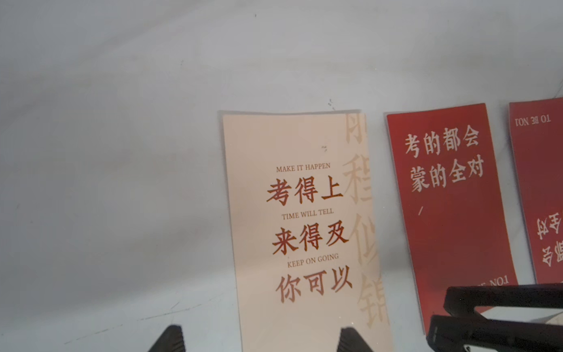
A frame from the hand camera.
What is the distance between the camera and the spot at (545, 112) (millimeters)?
247 mm
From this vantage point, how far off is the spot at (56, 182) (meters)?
0.125 m
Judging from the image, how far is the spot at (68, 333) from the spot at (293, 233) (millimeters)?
120 mm
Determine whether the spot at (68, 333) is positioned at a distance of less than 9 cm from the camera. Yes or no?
no
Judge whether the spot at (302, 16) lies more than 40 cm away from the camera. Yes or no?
no
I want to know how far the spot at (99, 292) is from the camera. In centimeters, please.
12.5 cm
